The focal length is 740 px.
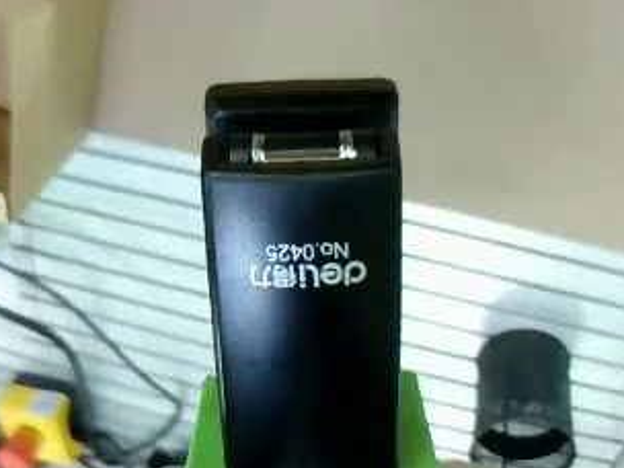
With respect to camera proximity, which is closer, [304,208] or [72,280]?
[304,208]

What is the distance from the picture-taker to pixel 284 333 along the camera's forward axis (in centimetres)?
11.1

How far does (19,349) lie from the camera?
730 millimetres

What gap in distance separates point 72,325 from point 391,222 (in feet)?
2.10

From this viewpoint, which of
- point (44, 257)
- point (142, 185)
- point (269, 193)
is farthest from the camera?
point (44, 257)

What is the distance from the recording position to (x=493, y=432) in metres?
0.57

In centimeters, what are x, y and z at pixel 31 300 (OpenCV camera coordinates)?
(-27.0, 6.4, 68.5)

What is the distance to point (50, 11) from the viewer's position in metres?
0.28

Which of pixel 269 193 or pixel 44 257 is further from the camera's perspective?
pixel 44 257

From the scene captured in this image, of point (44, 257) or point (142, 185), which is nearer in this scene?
point (142, 185)

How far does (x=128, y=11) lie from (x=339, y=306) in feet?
0.92

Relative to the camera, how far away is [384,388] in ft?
0.38

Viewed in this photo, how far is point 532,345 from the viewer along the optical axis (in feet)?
1.89

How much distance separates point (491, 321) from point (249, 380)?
1.665ft

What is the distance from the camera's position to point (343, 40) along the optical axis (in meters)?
0.34

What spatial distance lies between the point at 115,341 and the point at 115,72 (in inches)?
15.24

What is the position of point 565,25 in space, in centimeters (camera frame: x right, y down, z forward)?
(11.2, -9.1, 30.9)

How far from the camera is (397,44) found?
330mm

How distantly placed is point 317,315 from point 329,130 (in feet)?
0.09

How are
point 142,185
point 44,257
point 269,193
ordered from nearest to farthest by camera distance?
1. point 269,193
2. point 142,185
3. point 44,257

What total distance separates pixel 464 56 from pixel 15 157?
20.4 centimetres

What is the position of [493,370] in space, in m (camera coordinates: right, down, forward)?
(0.145, 0.108, 0.575)

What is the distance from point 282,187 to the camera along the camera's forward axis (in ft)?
0.35
